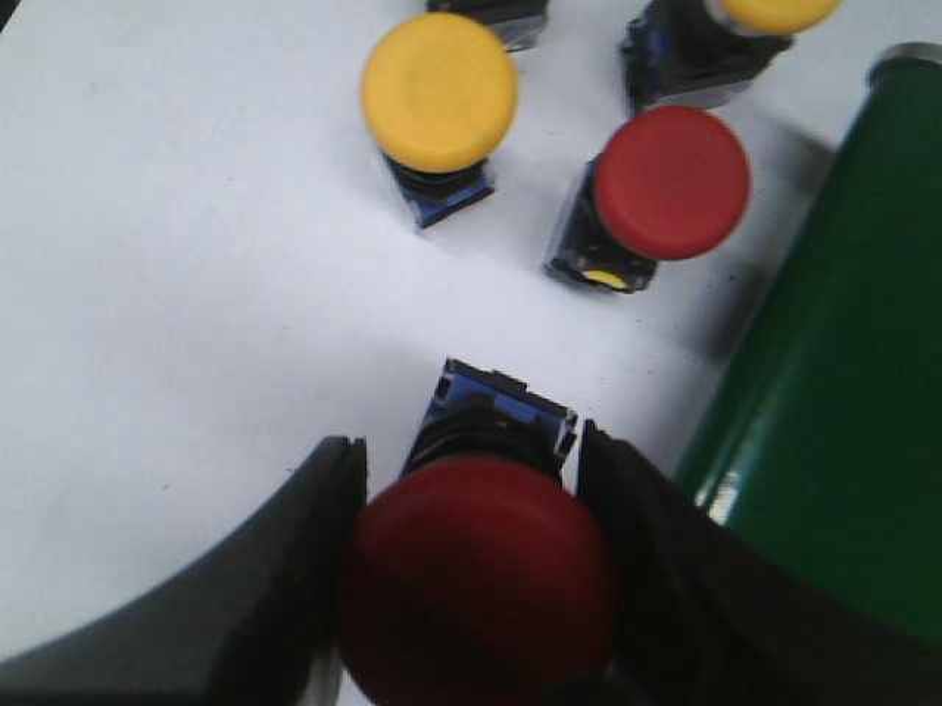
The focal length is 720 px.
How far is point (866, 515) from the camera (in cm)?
17.9
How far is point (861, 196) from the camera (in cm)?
18.7
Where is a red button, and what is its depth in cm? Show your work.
Position in the image: (671, 172)
Opposite edges: (616, 239), (727, 128)
Apparent size = sqrt((727 - 616)^2 + (239 - 128)^2) = 157 px
Physical size: about 3.8 cm
Depth = focal length * physical size / apparent size = 720 * 3.8 / 157 = 17.4 cm
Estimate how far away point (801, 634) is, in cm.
6.7
